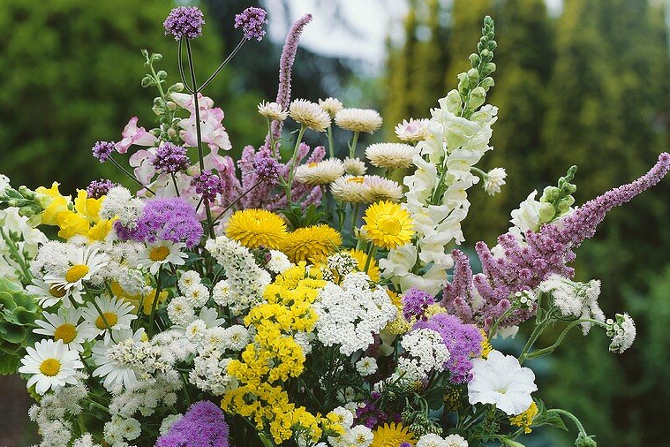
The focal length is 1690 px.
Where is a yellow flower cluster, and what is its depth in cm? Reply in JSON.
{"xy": [276, 356], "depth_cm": 159.4}
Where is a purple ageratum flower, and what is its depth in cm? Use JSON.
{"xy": [195, 440], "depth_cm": 161.0}
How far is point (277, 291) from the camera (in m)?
1.613
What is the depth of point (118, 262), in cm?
164.3
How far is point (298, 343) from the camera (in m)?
1.594
